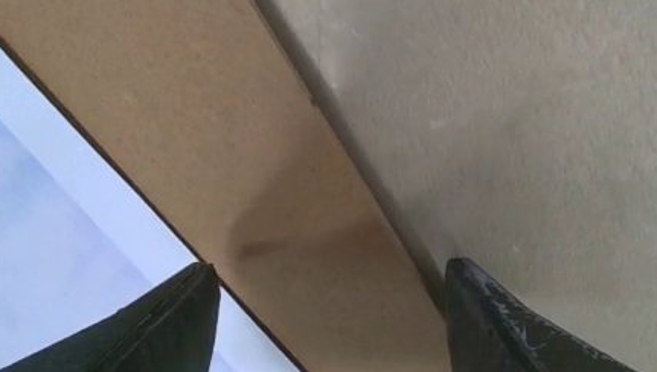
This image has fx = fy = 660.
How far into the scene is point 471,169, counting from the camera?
0.139 metres

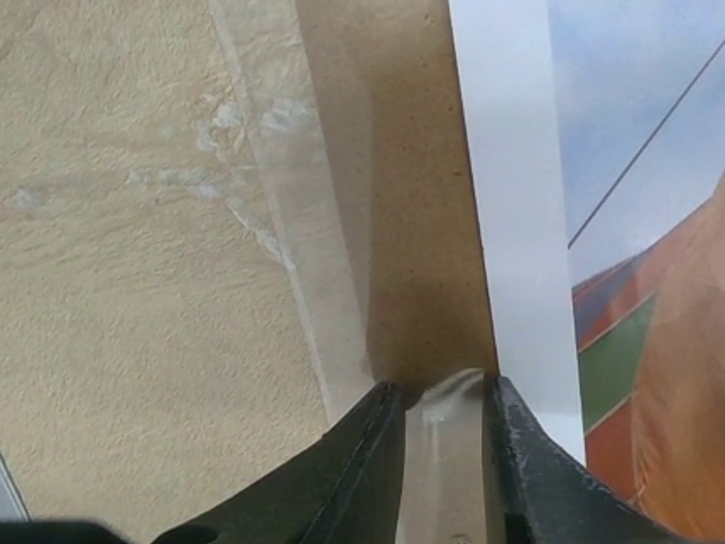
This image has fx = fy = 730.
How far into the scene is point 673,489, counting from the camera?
0.153 metres

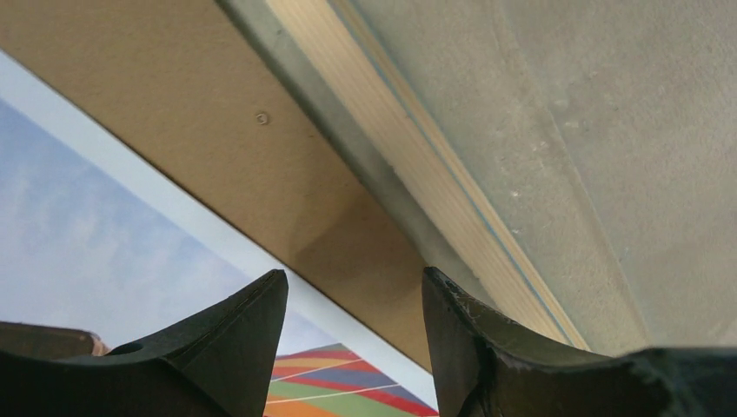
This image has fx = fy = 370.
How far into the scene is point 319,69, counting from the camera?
0.130 metres

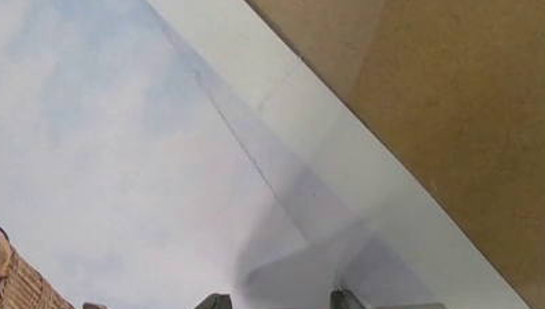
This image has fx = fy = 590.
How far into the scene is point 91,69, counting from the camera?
0.144 metres

